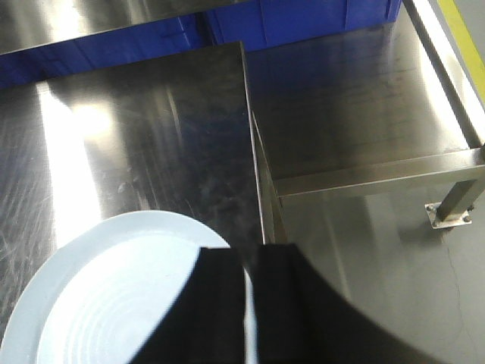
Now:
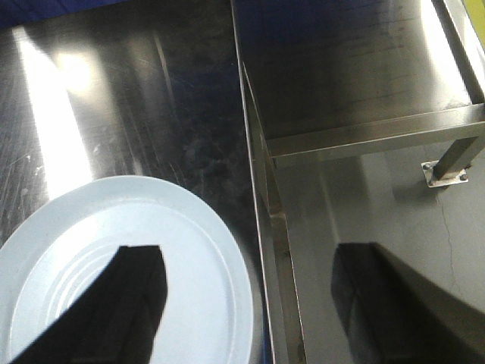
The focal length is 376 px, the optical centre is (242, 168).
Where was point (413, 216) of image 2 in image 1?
[419, 258]
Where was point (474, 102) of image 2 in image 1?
[471, 147]
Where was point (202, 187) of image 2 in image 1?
[216, 221]
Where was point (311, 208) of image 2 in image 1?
[317, 248]
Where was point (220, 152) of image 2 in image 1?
[232, 190]
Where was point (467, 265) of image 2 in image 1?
[475, 308]
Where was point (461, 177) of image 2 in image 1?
[464, 219]
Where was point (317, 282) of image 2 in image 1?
hidden
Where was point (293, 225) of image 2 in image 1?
hidden
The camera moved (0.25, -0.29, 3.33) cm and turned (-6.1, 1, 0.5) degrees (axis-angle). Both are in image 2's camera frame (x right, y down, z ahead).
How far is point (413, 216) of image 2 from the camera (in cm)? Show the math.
Match in image 1: (419, 258)
Lens distortion: small
Without the rotation = (419, 258) rotated by (6.1, -1, -0.5) degrees = (408, 215)
Disparity in x = 408 - 413 = -5 px, too small to triangulate
Depth ≈ 100.0 cm
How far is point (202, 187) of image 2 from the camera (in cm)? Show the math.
Match in image 1: (216, 221)
Lens distortion: small
Without the rotation = (216, 221) rotated by (6.1, -1, -0.5) degrees = (210, 181)
Disparity in x = 210 - 202 = 8 px, too small to triangulate
Depth ≈ 27.3 cm
